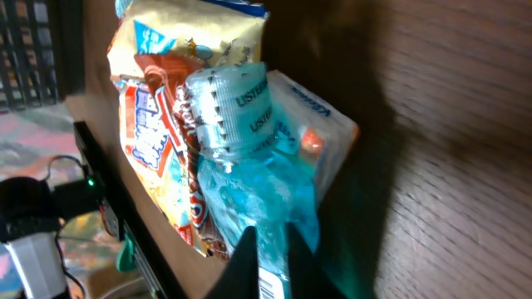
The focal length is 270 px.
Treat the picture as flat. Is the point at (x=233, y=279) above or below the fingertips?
below
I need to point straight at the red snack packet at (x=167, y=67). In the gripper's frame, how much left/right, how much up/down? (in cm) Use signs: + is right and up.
-4.3, 5.4
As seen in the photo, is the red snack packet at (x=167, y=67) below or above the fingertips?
above
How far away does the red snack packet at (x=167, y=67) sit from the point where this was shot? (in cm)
12.0
